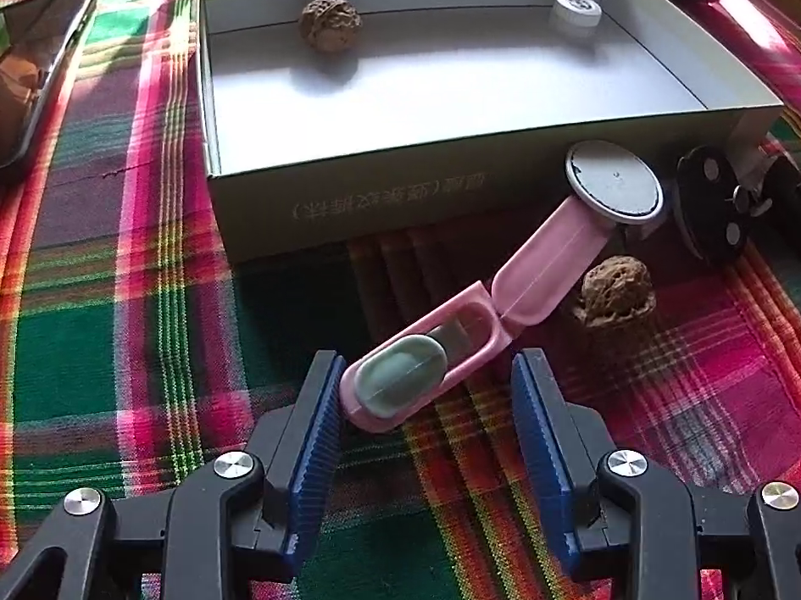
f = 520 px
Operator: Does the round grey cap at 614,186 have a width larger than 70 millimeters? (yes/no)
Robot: No
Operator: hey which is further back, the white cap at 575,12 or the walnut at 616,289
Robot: The white cap
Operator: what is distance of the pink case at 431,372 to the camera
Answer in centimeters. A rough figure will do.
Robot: 11 centimeters
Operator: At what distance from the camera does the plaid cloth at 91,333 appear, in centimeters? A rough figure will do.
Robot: 13 centimeters
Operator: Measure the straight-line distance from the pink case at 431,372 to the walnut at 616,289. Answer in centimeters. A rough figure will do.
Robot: 5 centimeters
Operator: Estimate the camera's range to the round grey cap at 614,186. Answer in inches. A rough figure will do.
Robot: 6 inches
